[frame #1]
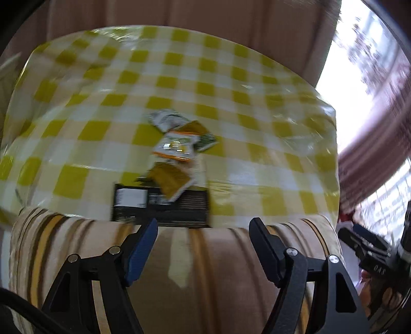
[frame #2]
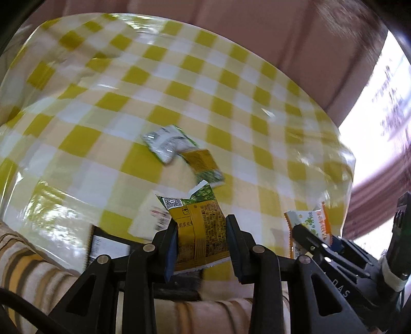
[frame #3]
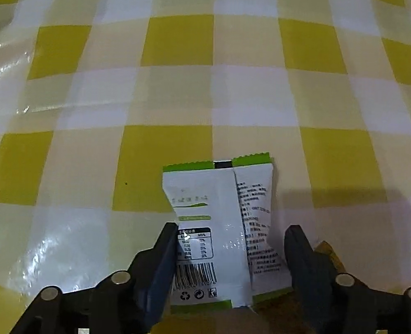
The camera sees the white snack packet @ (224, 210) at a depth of 11.9 centimetres.
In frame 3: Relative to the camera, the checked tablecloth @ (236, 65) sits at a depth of 17.8 centimetres.
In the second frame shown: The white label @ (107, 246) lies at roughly 12.7 centimetres from the camera.
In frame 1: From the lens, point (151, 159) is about 23.9 centimetres away.
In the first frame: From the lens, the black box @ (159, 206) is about 18.9 centimetres away.
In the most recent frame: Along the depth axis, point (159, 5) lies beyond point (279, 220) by 6.4 centimetres.
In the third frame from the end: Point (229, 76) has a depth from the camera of 44.0 centimetres.
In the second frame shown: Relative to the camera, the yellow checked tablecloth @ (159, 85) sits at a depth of 31.7 centimetres.
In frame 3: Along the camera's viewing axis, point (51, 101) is 17.0 centimetres out.
